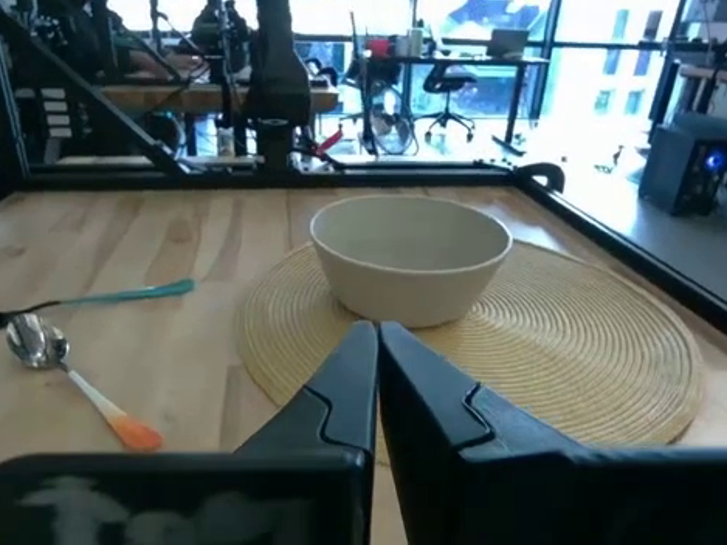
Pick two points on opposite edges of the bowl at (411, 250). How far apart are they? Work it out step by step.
Real size ≈ 13.9 cm
Edge pixels: (320, 261), (503, 261)
Size in pixels = 503 − 320 = 183 px
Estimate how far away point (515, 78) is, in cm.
463.8
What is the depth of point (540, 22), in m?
4.417
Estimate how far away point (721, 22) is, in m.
3.622
